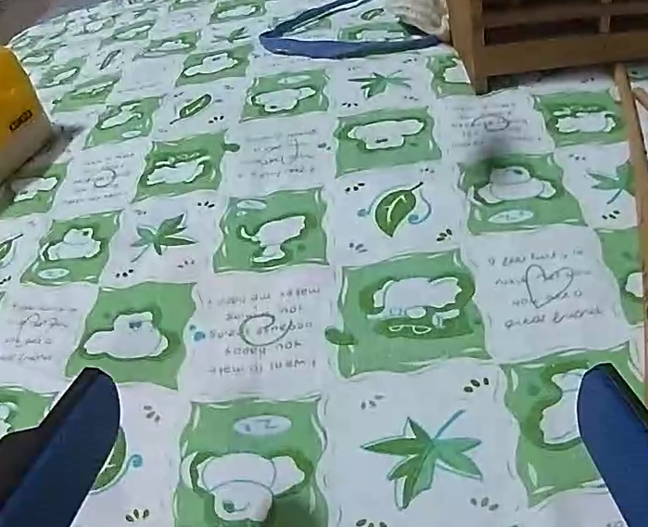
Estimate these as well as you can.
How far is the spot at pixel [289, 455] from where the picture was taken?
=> 15.5 centimetres.
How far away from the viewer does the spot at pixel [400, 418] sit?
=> 15.7 centimetres.
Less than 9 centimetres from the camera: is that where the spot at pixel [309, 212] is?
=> No.
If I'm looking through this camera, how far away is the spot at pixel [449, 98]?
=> 26.1 centimetres.
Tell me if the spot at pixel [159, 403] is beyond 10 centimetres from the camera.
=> Yes.
